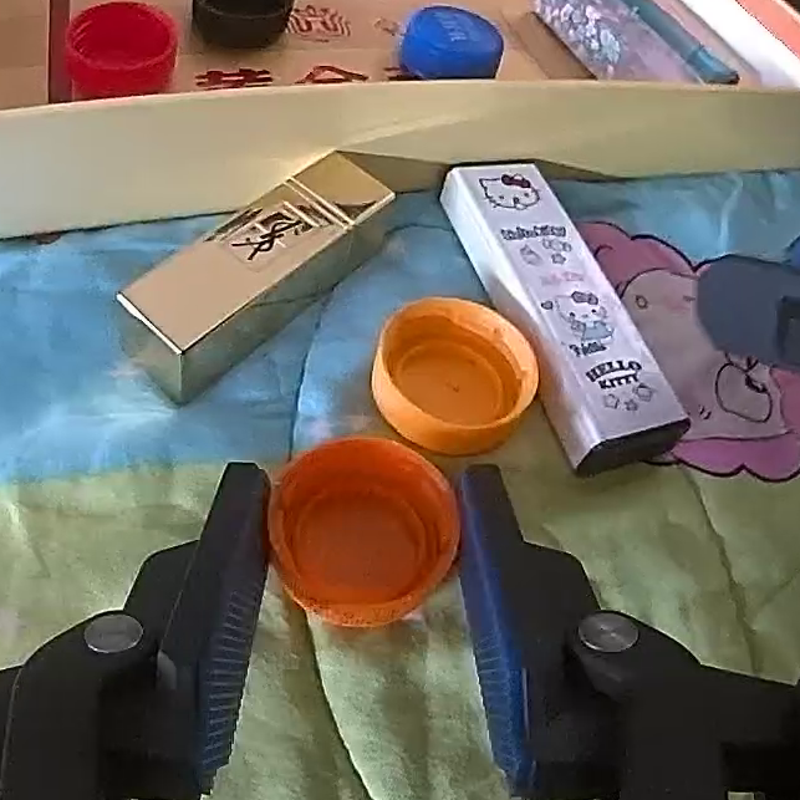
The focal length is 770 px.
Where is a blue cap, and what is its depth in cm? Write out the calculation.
Position in the image: (447, 44)
Edges: (401, 42), (503, 42)
Size in pixels = 503 − 401 = 102 px
Physical size ≈ 3.0 cm
Distance = focal length × physical size / size in pixels = 770 × 3.0 / 102 = 22.6 cm
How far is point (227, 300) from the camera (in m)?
0.136
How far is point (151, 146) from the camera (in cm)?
14.9
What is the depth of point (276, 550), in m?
0.110
